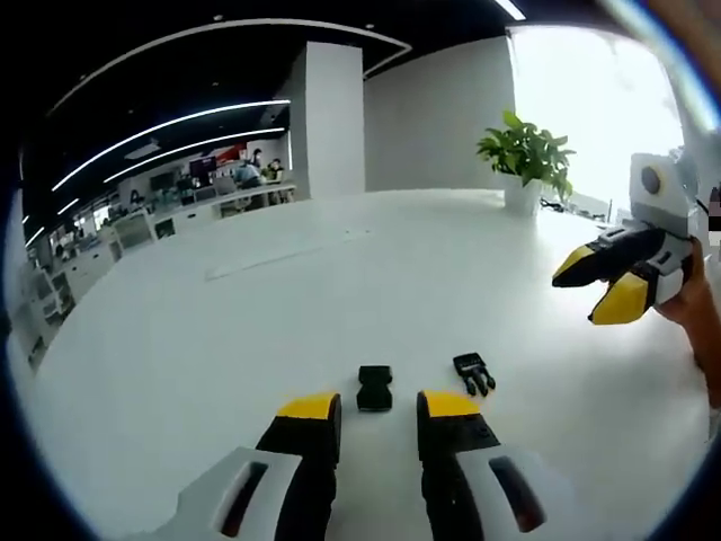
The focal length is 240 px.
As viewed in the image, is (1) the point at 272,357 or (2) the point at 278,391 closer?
(2) the point at 278,391

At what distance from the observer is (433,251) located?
0.317 metres

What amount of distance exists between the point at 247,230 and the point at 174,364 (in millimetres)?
399

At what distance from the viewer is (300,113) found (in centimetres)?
214.7

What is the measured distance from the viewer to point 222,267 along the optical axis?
292 millimetres

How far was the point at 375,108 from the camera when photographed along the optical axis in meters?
2.798

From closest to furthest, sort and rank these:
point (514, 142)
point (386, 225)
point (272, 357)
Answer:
1. point (272, 357)
2. point (386, 225)
3. point (514, 142)

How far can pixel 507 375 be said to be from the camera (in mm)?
128

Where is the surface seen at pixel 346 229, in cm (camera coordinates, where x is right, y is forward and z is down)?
(-4.5, 42.3, -9.6)

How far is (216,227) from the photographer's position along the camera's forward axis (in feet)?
1.772

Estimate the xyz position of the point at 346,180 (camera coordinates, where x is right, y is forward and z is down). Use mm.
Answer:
(-292, 2630, -1200)

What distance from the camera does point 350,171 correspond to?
2616 mm

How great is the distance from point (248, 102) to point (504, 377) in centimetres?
484.9

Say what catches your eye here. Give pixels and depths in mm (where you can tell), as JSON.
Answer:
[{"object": "socket", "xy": [375, 387], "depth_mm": 120}, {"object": "table", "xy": [169, 348]}]

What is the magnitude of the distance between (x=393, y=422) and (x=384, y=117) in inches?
139.47

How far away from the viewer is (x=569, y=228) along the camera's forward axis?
52.9 cm

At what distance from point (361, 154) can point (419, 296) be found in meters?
2.844

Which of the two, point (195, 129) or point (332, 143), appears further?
point (195, 129)
